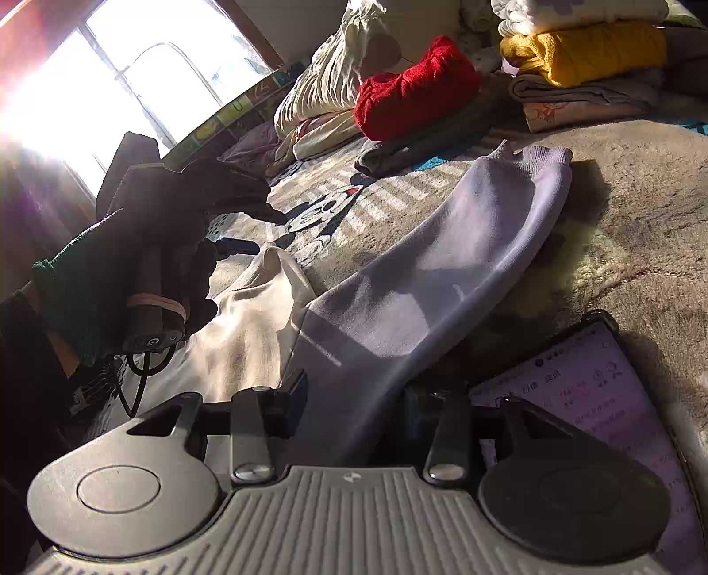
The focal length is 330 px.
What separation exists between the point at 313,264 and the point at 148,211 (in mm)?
187

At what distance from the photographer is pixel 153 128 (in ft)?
4.593

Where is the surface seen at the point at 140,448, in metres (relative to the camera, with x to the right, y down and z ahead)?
(-0.046, 0.033, 0.056)

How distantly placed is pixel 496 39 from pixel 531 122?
0.637 m

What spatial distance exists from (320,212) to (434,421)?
0.404m

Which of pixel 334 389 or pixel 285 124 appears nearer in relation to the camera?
pixel 334 389

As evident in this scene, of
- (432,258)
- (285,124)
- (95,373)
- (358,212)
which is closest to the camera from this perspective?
(432,258)

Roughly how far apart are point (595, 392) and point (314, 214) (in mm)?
420

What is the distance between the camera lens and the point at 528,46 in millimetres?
232

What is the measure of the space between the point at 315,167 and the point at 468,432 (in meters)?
0.777

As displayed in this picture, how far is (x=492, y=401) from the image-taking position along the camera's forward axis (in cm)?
12.1

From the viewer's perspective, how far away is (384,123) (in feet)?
1.248

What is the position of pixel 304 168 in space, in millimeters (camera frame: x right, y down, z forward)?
(-125, -354, 843)

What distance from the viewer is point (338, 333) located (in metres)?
0.209

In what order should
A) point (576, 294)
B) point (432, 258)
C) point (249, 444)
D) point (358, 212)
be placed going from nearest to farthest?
point (249, 444) < point (576, 294) < point (432, 258) < point (358, 212)

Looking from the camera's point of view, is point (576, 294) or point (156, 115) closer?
point (576, 294)

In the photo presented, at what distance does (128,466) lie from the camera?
0.049 meters

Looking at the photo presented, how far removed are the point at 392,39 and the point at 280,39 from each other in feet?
3.635

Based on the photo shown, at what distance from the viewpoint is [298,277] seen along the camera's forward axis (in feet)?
0.945

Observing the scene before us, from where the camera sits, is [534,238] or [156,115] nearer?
[534,238]

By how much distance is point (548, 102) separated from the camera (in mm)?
266

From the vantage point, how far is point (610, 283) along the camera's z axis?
12.5 centimetres

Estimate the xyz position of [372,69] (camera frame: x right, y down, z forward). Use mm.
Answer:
(51, -526, 624)
